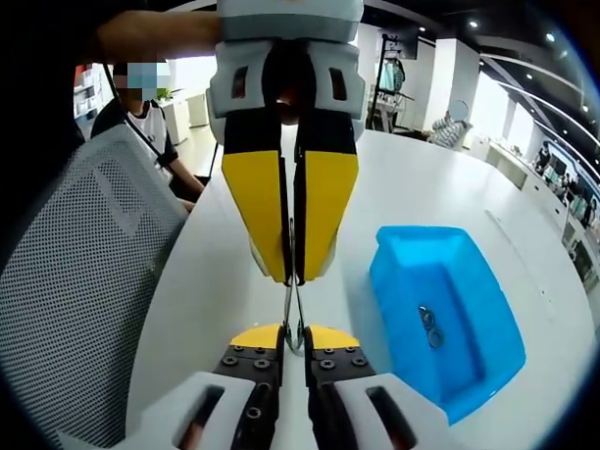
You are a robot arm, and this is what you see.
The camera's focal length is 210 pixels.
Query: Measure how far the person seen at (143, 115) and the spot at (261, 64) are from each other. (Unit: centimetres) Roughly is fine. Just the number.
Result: 73
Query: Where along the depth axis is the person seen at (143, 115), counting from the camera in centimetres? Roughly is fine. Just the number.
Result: 49
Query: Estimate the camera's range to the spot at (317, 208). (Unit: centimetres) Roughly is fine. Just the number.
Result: 7
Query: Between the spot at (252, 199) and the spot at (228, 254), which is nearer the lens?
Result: spot at (252, 199)
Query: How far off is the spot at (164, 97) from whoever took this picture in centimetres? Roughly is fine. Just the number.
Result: 241
